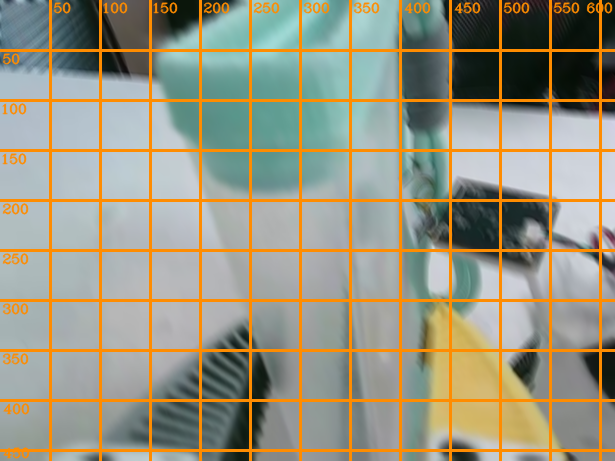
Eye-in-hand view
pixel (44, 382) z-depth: 23 centimetres.
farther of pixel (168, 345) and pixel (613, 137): Pixel (613, 137).
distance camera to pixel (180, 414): 9 centimetres.
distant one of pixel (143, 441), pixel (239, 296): Pixel (239, 296).
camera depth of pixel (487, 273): 31 centimetres.
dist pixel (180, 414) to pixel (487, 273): 27 centimetres.
